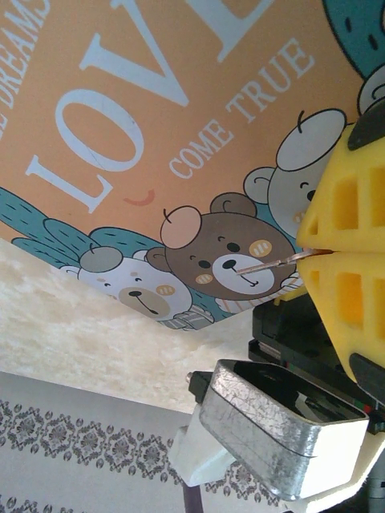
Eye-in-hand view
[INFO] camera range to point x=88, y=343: 40 cm
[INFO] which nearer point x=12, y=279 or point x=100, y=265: Point x=100, y=265
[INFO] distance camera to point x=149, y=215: 11 cm
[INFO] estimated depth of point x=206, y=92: 7 cm
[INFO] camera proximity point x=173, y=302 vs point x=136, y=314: Point x=173, y=302
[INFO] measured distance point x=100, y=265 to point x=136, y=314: 19 cm
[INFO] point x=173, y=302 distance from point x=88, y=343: 29 cm
